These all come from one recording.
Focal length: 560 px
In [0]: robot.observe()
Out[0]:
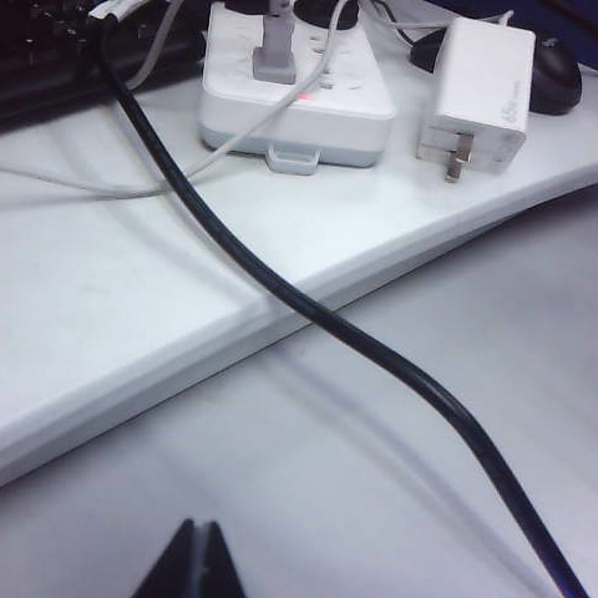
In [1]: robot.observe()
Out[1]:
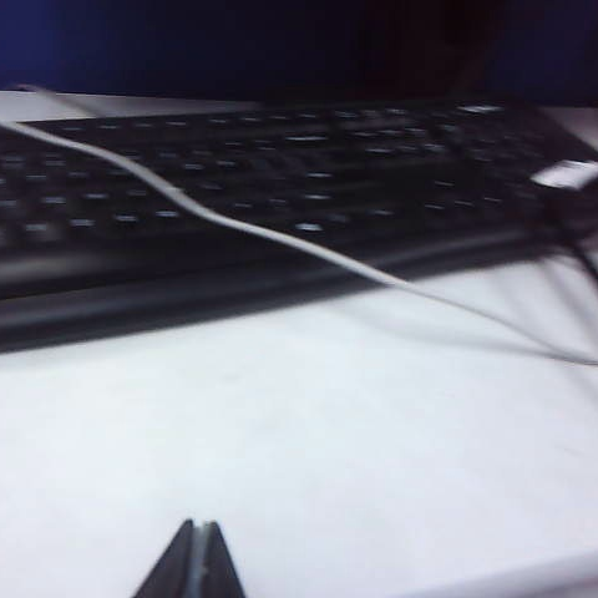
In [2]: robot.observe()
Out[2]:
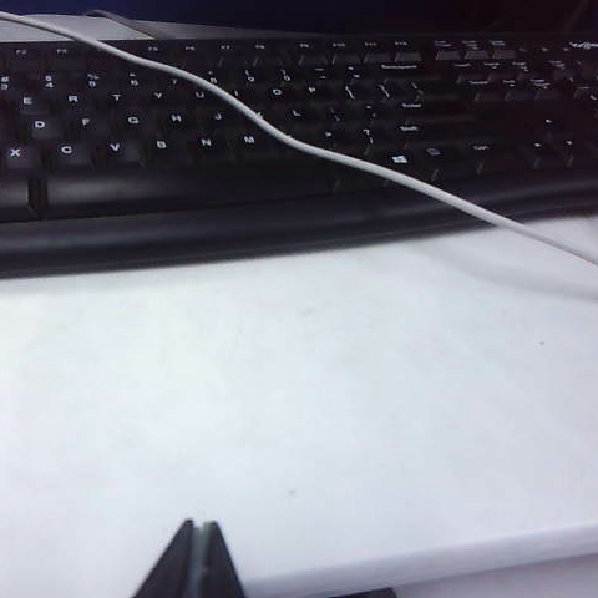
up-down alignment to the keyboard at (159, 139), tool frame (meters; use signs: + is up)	0.023
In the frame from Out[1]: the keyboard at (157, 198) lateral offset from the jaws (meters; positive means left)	0.039
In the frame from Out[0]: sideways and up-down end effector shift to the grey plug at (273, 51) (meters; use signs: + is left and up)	[-0.015, 0.053]
